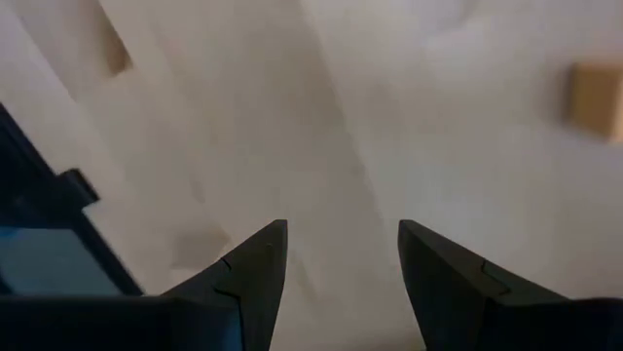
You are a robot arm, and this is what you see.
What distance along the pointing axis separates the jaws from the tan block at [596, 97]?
1.7 inches

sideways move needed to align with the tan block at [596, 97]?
Right 4.4 inches

